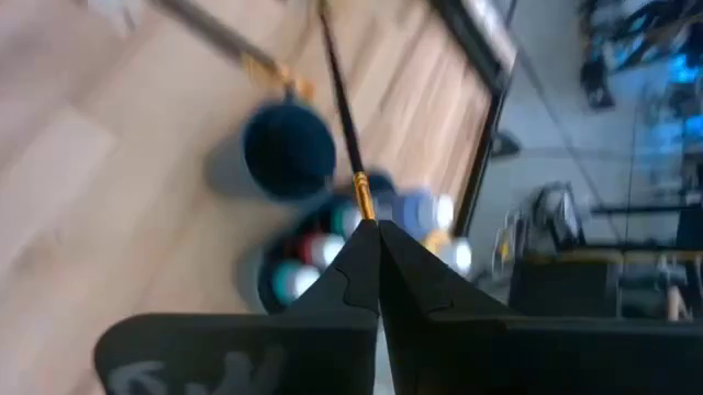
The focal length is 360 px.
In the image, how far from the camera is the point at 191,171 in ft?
1.120

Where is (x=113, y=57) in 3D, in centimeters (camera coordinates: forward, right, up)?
(30.4, -20.3, 12.3)

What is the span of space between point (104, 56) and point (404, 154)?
390 millimetres

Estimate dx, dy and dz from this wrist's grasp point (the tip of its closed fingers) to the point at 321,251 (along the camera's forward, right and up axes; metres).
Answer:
(0.215, -0.035, -0.029)

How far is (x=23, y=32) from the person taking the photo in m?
0.267

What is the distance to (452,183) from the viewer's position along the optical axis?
629 mm

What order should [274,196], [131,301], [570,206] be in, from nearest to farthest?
1. [274,196]
2. [131,301]
3. [570,206]

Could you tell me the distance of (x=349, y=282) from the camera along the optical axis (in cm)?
6.7

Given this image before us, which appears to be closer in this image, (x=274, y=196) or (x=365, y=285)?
(x=365, y=285)

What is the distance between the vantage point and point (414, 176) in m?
0.561

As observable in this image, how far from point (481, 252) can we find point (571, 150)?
1921 mm

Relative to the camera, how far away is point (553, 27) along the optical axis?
3.317m

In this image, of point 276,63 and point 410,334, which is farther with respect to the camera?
point 276,63

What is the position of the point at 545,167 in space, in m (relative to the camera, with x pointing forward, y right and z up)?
(3.004, 1.672, 0.274)

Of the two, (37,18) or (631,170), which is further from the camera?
(631,170)

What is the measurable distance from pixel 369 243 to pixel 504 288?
101.48 inches

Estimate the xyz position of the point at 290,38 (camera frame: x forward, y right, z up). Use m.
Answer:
(0.424, -0.070, 0.192)

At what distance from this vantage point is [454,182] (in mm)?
634

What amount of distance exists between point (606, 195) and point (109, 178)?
191.10 inches

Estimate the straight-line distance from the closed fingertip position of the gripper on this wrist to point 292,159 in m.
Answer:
0.236

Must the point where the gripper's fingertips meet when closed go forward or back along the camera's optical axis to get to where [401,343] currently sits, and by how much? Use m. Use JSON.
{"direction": "back", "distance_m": 0.033}

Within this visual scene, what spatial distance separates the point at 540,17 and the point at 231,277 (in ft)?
12.279

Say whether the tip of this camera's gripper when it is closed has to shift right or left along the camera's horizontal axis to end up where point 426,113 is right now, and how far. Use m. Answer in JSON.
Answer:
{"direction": "right", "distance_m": 0.119}

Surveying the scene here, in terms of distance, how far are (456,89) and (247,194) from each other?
46.0cm

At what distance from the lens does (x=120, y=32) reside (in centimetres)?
30.8

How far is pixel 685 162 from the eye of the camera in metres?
4.178

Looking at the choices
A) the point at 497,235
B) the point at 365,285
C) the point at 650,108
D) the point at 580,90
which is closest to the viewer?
the point at 365,285
